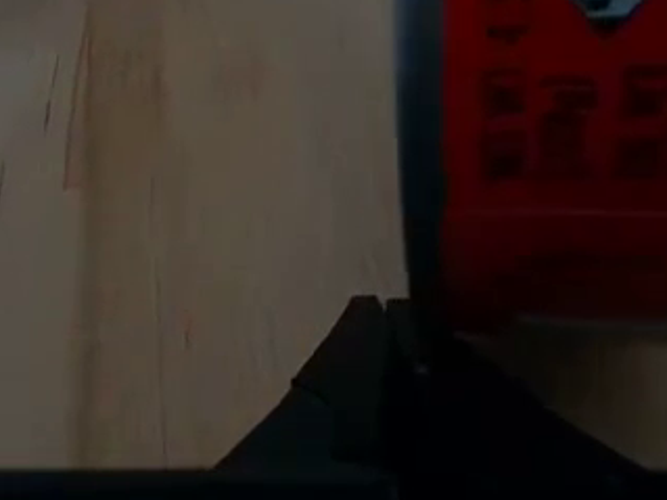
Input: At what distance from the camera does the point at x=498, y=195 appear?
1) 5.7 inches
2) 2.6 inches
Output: 2
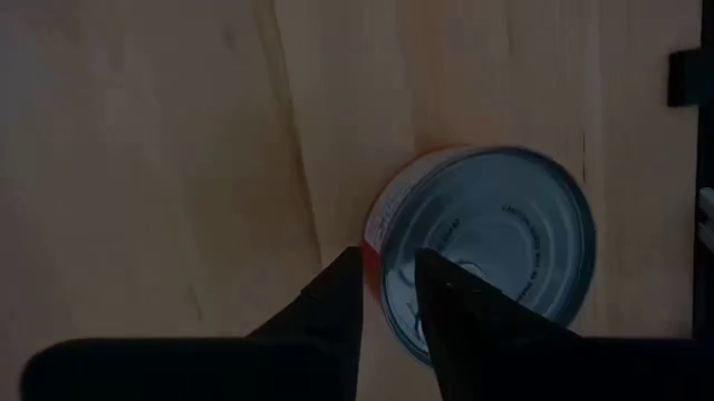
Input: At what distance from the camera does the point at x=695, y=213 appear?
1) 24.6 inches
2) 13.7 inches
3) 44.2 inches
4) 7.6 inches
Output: 4
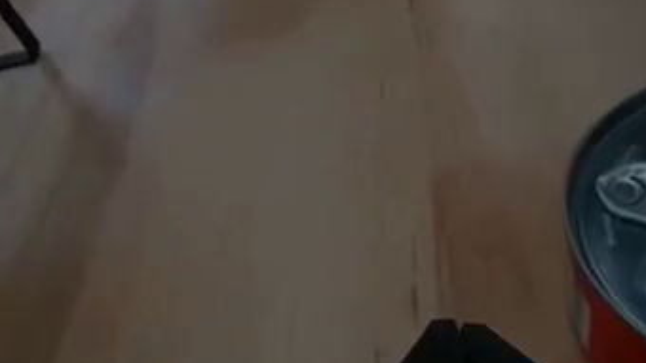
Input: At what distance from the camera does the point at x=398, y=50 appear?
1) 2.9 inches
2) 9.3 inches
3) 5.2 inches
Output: 2
